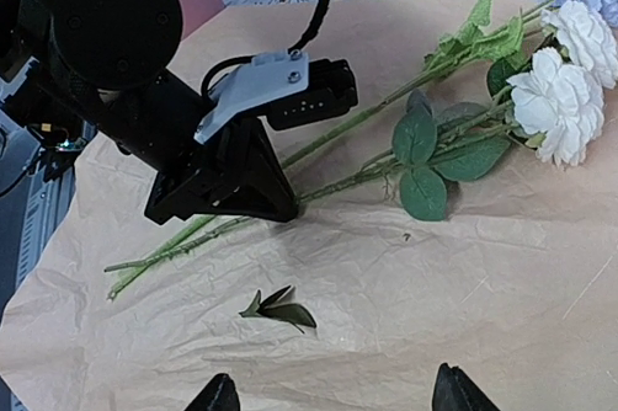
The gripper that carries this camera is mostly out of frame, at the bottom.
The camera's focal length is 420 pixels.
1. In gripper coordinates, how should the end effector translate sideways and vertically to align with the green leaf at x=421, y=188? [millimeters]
right by 59 millimetres, down by 37 millimetres
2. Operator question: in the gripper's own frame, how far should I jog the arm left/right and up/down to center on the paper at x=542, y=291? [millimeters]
right by 119 millimetres, down by 63 millimetres
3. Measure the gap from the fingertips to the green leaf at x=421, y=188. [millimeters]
197 millimetres
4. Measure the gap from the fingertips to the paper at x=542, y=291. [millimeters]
170 millimetres
